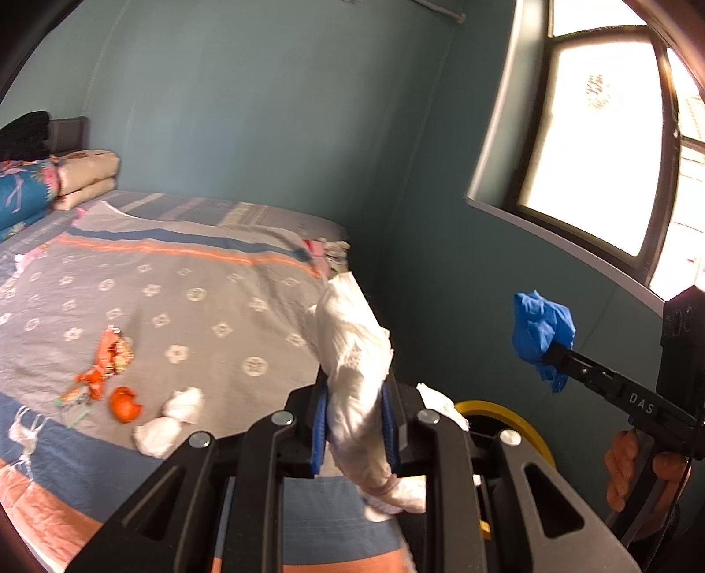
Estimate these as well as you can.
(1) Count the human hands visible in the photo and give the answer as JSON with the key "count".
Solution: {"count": 1}
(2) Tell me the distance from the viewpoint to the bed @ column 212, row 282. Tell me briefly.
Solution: Roughly 629 millimeters from the viewpoint.
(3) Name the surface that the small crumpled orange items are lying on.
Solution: a bed with a patterned grey cover
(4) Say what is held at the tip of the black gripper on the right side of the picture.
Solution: It is a crumpled piece of blue, thin material.
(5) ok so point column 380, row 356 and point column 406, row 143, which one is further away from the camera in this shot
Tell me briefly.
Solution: Point column 406, row 143 sits farther back.
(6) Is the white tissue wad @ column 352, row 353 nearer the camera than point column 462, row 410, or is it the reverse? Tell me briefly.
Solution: The white tissue wad @ column 352, row 353.
